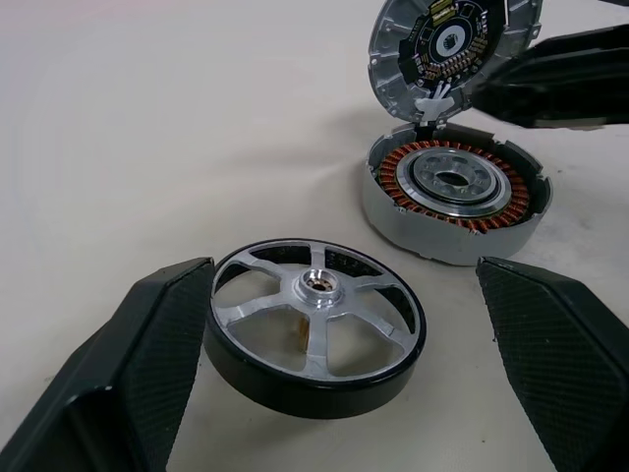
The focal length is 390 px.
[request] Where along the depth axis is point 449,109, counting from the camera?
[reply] around 21.1cm
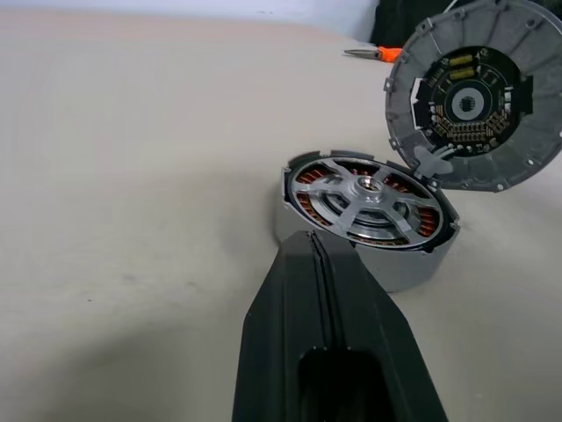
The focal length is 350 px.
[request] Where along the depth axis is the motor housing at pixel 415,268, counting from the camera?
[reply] around 15.4cm
